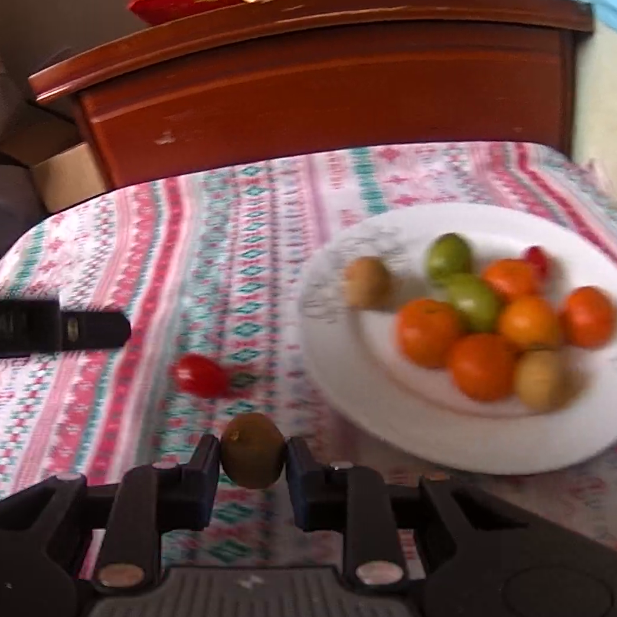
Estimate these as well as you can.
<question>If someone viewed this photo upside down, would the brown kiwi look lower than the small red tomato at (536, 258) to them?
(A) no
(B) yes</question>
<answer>(A) no</answer>
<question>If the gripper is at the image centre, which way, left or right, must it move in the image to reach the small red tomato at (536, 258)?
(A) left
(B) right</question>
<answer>(B) right</answer>
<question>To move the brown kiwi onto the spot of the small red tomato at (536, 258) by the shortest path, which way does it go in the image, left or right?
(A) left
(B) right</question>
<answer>(B) right</answer>
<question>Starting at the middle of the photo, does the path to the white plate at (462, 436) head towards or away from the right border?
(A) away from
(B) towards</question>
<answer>(B) towards</answer>
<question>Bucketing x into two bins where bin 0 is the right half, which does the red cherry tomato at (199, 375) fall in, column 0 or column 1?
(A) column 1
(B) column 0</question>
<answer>(A) column 1</answer>
